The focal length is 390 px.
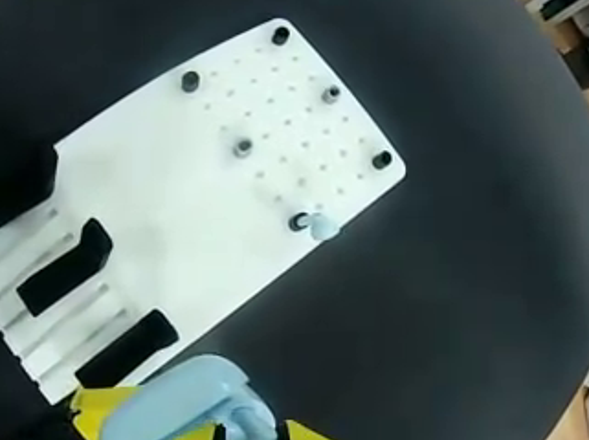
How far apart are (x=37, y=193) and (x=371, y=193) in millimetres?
219

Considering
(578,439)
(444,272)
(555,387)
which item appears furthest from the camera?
(578,439)

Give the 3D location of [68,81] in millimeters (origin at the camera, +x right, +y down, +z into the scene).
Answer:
(-157, -107, 234)

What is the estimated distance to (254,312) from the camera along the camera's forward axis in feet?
0.794

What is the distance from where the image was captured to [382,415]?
0.257 metres

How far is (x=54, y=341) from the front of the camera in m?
0.195

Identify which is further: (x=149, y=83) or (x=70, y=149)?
(x=149, y=83)

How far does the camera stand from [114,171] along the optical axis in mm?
226

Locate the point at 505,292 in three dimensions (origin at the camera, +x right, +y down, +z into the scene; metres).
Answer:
(0.192, 0.058, 0.310)

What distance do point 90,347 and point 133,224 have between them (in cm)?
8.0

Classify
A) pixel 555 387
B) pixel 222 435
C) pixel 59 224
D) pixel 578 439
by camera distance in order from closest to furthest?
1. pixel 222 435
2. pixel 59 224
3. pixel 555 387
4. pixel 578 439

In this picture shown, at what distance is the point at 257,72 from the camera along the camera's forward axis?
0.268m

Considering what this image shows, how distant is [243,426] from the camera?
9.4 cm

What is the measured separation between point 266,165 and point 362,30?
0.545ft

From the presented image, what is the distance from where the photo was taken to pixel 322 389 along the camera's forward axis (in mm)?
246

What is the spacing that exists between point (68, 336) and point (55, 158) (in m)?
0.107

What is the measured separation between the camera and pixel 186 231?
9.17 inches

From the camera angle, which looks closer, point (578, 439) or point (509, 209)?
point (509, 209)

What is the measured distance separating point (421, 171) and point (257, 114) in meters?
0.135

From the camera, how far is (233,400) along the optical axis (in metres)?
0.094

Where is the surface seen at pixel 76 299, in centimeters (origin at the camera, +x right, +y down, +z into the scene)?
(-13.2, 4.4, 20.5)

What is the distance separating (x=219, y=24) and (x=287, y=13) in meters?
0.059

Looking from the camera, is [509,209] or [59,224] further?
[509,209]
